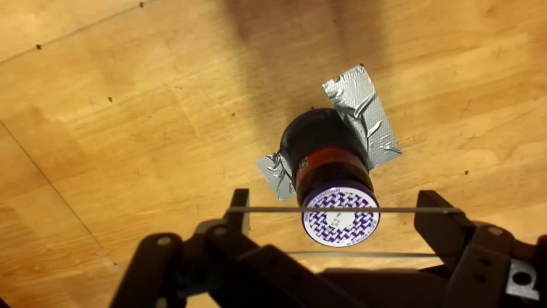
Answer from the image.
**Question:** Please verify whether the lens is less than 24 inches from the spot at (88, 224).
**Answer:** yes

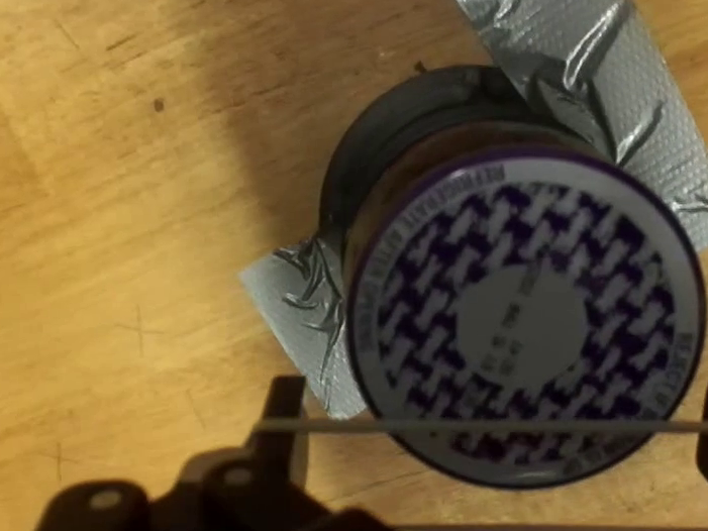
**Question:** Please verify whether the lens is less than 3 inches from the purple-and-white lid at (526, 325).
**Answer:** no

